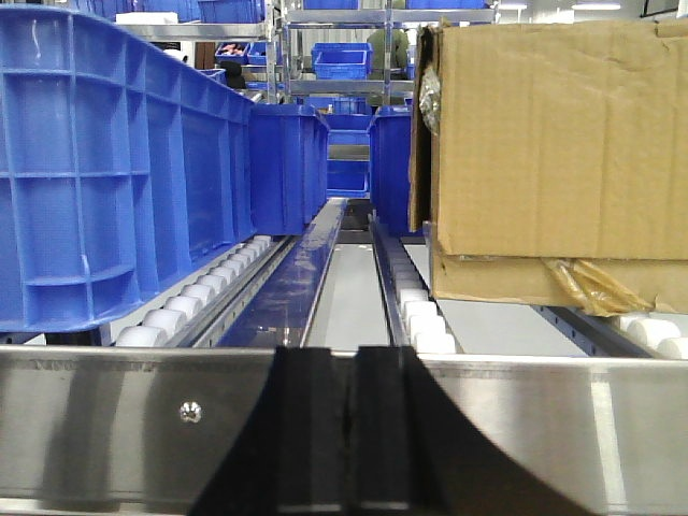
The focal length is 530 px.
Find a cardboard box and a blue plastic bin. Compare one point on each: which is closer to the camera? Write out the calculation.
Cardboard box: at (555, 155), depth ≈ 36.2 cm
Blue plastic bin: at (125, 192), depth ≈ 31.3 cm
Depths: 31.3 < 36.2
Closer to the camera: blue plastic bin
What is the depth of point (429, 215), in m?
0.43
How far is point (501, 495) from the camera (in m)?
0.07
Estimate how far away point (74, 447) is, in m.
0.23
